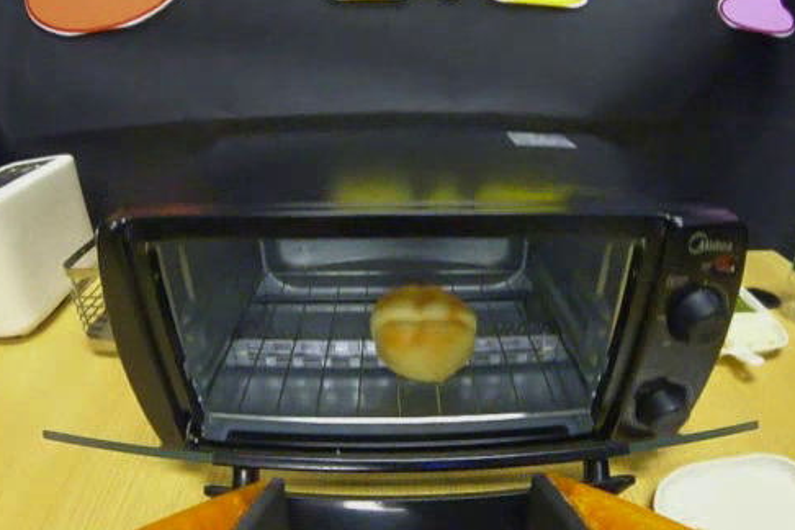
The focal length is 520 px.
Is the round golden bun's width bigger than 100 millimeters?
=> no
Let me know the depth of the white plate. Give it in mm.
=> 249 millimeters
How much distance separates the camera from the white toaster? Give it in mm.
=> 355 millimeters
